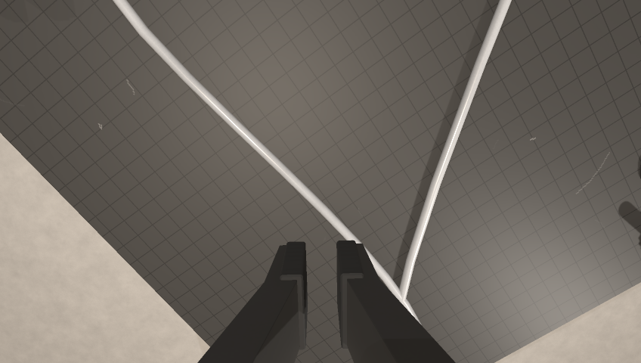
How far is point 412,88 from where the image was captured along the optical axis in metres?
0.211

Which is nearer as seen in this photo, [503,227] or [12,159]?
[503,227]

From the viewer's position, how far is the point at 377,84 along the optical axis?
209 millimetres

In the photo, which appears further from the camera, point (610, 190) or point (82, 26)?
point (610, 190)

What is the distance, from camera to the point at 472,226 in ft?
0.777

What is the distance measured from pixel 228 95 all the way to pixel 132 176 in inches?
3.20

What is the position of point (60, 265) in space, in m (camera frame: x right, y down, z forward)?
(-0.936, 0.300, 1.251)

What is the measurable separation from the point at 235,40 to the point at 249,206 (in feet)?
0.335

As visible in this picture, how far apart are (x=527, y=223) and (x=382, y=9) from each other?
0.557 ft

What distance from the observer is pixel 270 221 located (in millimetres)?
232

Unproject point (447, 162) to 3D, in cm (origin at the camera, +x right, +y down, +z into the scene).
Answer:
(7.9, -1.2, 21.8)

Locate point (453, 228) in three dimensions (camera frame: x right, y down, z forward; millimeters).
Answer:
(90, 32, 237)

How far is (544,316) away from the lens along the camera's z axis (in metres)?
0.259

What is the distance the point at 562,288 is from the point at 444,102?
165 millimetres

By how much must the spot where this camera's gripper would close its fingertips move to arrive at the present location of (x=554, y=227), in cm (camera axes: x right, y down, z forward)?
(16.0, -0.3, 10.9)

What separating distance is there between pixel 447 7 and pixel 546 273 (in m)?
0.194

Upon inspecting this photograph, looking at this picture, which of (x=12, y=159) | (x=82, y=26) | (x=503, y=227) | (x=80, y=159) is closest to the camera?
(x=82, y=26)

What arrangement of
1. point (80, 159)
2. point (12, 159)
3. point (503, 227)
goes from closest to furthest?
1. point (80, 159)
2. point (503, 227)
3. point (12, 159)

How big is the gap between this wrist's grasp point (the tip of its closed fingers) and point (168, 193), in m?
0.140

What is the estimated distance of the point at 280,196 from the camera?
0.227 meters

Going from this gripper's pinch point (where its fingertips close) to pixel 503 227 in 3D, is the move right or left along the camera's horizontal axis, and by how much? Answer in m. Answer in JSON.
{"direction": "right", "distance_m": 0.124}

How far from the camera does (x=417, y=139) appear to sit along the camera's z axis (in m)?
0.219

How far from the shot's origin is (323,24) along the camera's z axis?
0.199 m

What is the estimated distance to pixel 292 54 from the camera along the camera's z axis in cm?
20.3
